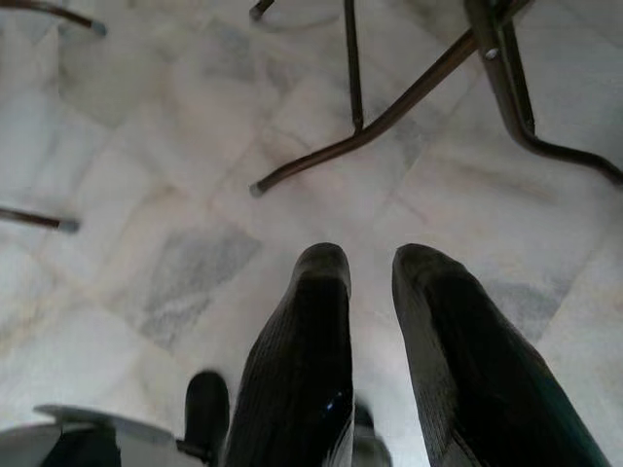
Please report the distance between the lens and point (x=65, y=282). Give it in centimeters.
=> approximately 74.2 cm
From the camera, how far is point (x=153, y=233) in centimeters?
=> approximately 74.7 cm
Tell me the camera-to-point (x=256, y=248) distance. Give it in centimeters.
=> approximately 71.1 cm
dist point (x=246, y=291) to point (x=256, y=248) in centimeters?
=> approximately 7.8 cm
